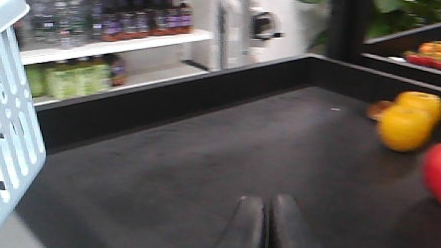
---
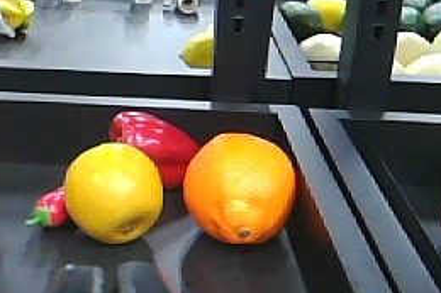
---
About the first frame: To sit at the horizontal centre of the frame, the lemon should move left.
